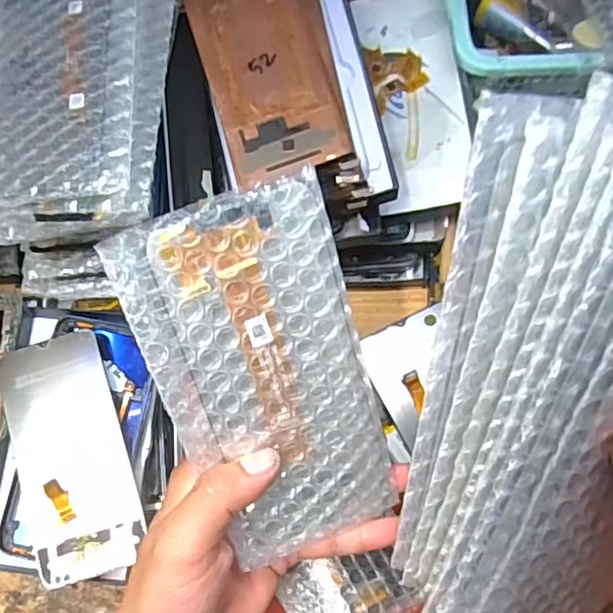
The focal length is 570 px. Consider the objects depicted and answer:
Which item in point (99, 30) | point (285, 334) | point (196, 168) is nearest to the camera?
point (285, 334)

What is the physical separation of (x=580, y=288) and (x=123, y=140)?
24.6 cm

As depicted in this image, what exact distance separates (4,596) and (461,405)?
0.328 meters

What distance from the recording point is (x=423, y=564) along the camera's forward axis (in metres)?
0.213

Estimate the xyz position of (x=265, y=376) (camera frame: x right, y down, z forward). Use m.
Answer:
(-0.019, 0.032, 0.251)

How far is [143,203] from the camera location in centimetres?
32.1

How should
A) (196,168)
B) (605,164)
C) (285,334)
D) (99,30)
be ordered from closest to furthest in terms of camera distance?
1. (605,164)
2. (285,334)
3. (99,30)
4. (196,168)

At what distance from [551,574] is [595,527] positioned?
0.080 feet

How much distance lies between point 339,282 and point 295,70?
188 millimetres

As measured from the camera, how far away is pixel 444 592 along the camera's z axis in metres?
0.200

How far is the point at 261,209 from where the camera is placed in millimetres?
234

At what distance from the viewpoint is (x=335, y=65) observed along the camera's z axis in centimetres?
39.0

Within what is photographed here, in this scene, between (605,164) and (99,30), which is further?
(99,30)

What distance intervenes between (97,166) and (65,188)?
0.021m

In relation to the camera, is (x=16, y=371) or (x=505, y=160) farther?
(x=16, y=371)

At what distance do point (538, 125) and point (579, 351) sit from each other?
6.8 centimetres

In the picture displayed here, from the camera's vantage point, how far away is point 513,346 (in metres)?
0.200

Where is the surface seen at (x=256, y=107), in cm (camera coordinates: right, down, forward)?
(-3.4, -11.6, 37.7)

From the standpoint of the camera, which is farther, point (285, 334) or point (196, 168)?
point (196, 168)

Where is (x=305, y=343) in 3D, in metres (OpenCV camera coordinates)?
(-0.002, 0.018, 0.250)

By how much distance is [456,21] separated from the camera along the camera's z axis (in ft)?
1.365

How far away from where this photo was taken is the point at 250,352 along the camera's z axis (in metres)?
0.247

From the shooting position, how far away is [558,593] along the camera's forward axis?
216mm
